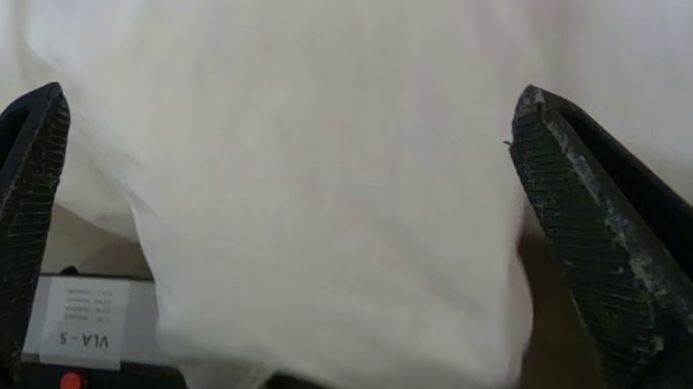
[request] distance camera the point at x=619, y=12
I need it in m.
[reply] That's 0.425 m.
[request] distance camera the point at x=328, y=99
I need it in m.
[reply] That's 0.381 m.
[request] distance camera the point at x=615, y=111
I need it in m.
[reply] That's 0.433 m.
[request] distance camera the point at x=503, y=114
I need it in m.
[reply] That's 0.389 m.
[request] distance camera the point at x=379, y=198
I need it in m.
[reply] That's 0.403 m.
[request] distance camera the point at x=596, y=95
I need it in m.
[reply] That's 0.431 m.
